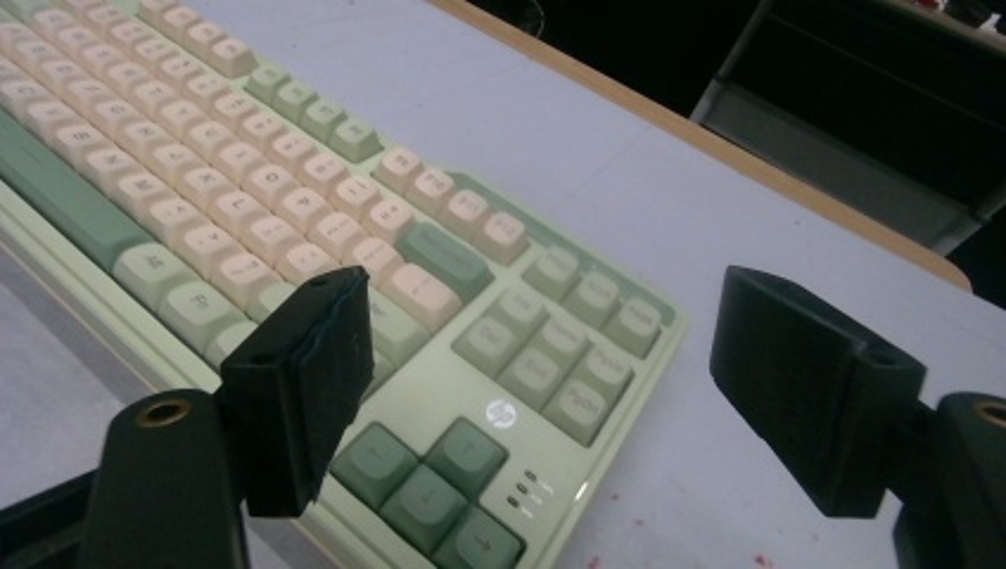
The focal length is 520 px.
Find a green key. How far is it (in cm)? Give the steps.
Position in the image: (430, 250)
Edges: (409, 233), (482, 286)
Apparent size = sqrt((482 - 409)^2 + (286 - 233)^2) = 90 px
Actual size ≈ 3.6 cm
Distance = focal length * actual size / apparent size = 520 * 3.6 / 90 = 20.8 cm
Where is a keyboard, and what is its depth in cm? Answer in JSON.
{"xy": [200, 183], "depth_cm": 19.7}
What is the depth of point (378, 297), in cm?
18.2
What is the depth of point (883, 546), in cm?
20.5
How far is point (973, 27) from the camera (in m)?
1.10
